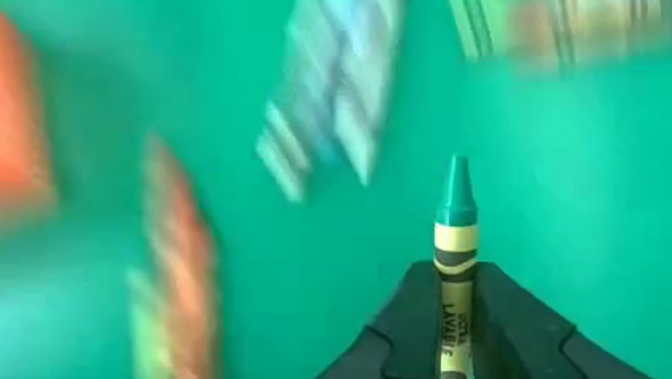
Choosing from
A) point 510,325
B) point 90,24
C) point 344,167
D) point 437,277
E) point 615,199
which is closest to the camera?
point 510,325

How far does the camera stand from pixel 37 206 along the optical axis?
0.246 m

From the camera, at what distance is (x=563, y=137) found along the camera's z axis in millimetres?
183

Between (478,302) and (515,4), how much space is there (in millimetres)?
149

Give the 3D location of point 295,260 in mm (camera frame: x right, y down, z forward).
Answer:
(-15, 28, 207)

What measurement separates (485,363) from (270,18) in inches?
7.20

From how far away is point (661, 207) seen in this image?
0.170 m

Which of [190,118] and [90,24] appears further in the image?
[90,24]

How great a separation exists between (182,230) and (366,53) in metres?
0.101

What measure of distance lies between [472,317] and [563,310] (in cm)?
10.6

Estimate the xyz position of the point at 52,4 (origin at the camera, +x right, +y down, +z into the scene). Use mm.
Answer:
(-129, -85, 259)

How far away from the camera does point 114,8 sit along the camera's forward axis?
0.249 metres

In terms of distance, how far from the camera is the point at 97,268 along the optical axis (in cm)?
23.3

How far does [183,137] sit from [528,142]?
0.464 ft

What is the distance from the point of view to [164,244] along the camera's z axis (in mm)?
219

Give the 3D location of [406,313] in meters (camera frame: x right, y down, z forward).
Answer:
(0.011, 0.019, 0.079)

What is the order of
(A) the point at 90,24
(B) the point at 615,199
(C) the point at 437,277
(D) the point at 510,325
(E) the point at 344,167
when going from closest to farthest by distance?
(D) the point at 510,325
(C) the point at 437,277
(B) the point at 615,199
(E) the point at 344,167
(A) the point at 90,24

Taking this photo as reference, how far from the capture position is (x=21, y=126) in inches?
9.60

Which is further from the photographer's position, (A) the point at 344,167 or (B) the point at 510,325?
(A) the point at 344,167

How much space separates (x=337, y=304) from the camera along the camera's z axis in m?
0.200

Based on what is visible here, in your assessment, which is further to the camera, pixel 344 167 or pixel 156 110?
pixel 156 110

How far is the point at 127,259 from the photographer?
228mm

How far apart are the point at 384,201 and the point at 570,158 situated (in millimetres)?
71
